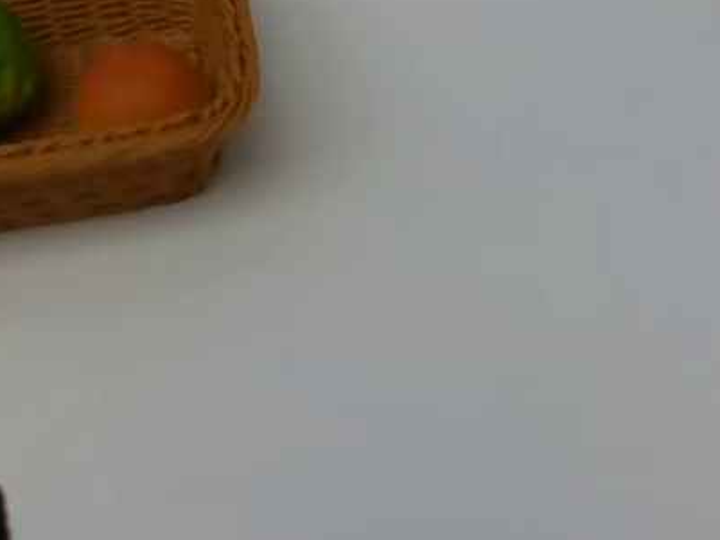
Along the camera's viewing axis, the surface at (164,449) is 44.5 centimeters out.
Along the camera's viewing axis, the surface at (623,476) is 41.4 centimeters out.
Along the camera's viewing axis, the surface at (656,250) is 49.3 centimeters out.
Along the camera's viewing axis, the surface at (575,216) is 51.3 centimeters out.
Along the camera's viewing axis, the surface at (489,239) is 50.8 centimeters out.
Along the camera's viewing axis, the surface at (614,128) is 55.3 centimeters out.
